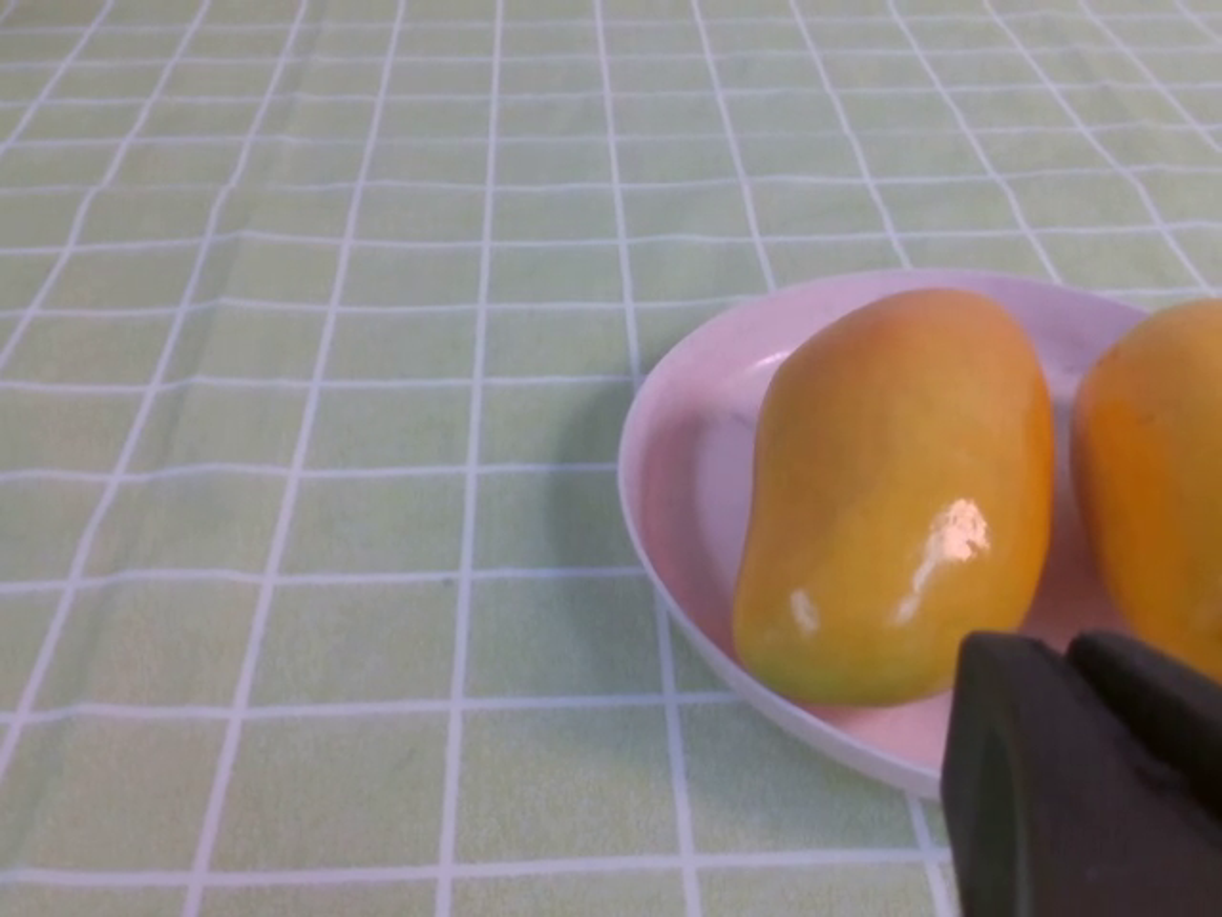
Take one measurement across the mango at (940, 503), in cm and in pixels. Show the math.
Real span ≈ 6.3 cm
Edge pixels: (753, 478), (1050, 519)
Span in the image = sqrt((1050 - 753)^2 + (519 - 478)^2) = 300 px
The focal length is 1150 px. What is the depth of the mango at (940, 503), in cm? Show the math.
Depth = focal length * real span / span in the image = 1150 * 6.3 / 300 = 24.1 cm
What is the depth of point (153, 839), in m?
0.24
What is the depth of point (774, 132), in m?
0.48
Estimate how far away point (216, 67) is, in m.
0.53
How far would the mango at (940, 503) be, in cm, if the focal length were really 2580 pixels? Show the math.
Depth = focal length * real span / span in the image = 2580 * 6.3 / 300 = 54.2 cm
